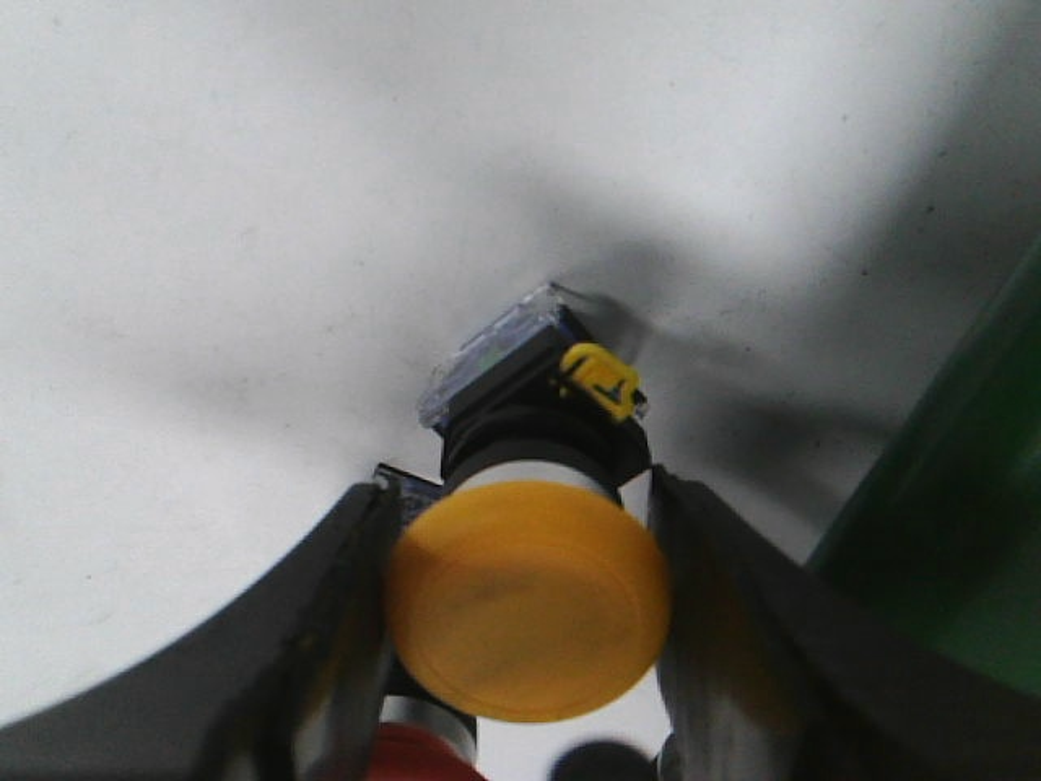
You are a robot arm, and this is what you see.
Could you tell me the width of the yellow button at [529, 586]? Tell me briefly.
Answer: The span of the yellow button at [529, 586] from edge to edge is 3.8 cm.
